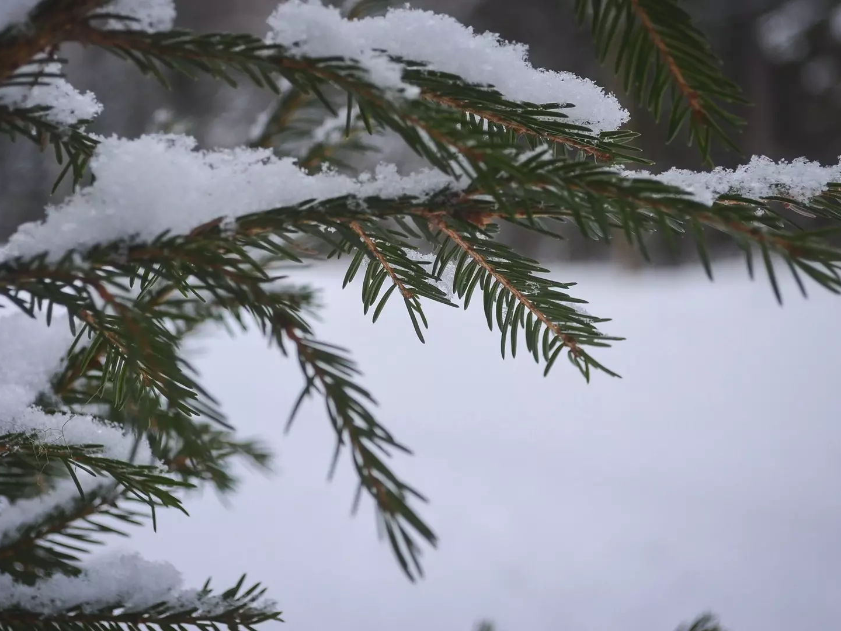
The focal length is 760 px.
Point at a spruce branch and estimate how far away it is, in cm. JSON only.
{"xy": [364, 93], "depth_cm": 21.5}
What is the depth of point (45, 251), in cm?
21.6
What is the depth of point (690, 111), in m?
0.223
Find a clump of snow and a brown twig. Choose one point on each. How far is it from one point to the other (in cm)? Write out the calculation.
Clump of snow: at (190, 192), depth ≈ 23.0 cm
Brown twig: at (382, 260), depth ≈ 26.6 cm
Offset in the image plane ≈ 6.2 cm
Depth offset = 26.6 − 23.0 = 3.6 cm
Total distance = √(offset in the image plane² + depth offset²) = √(6.2² + 3.6²) = 7.2 cm
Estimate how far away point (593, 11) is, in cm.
22.1
